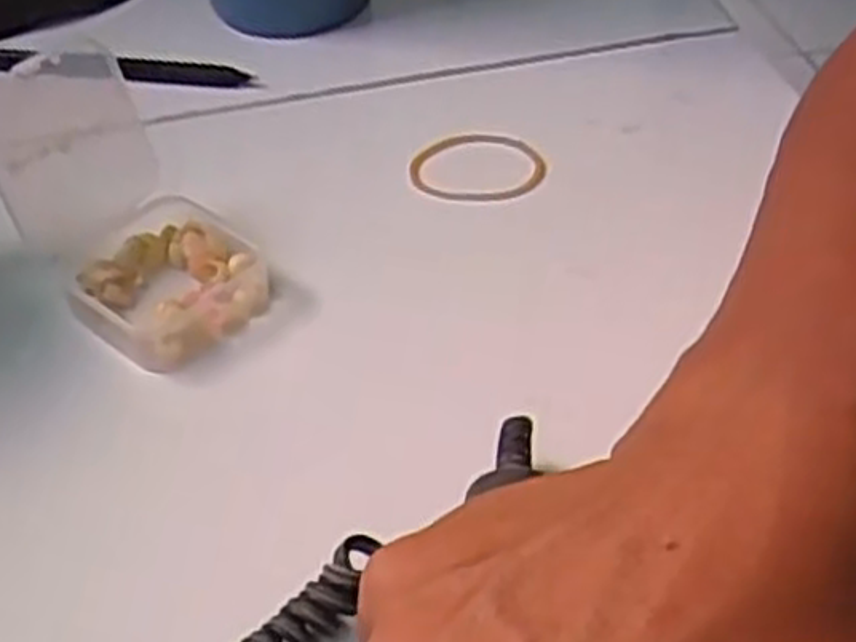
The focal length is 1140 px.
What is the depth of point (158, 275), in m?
0.364
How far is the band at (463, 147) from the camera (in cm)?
41.9
